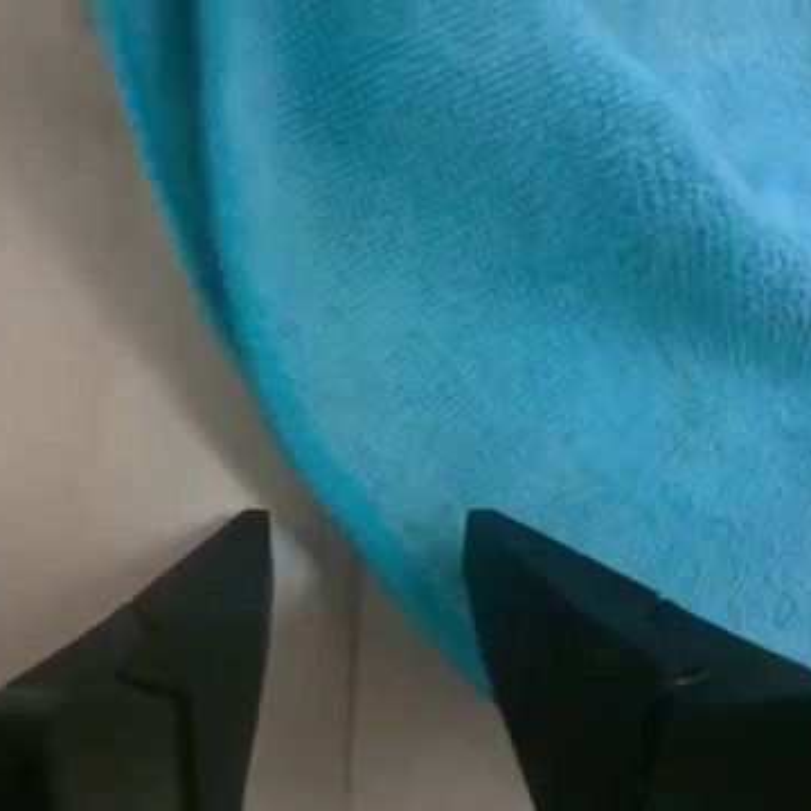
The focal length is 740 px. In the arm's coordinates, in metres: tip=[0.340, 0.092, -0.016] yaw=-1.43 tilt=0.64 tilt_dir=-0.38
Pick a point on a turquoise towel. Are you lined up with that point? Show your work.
Turquoise towel: at (577, 226)
Spot straight below the gripper: (367, 533)
Gap right in the picture: about 0.038 m
Gap up in the picture: about 0.053 m
Picture right, in the arm's axes = (cos(yaw), sin(yaw)) = (cos(-1.43), sin(-1.43)) = (0.140, -0.990)
Picture up, in the arm's axes = (-sin(yaw), cos(yaw)) = (0.990, 0.140)
Move = gap right * picture right + gap up * picture up = 0.038 * (0.140, -0.990) + 0.053 * (0.990, 0.140) = (0.058, -0.030) m
Target = tip + move = (0.340, 0.092) + (0.058, -0.030) = (0.398, 0.062) m
Length of the move = sqrt(0.058^2 + (-0.030)^2) = 0.065 m
Lined up (within 0.02 m)? 0.065 >= 0.02, so no
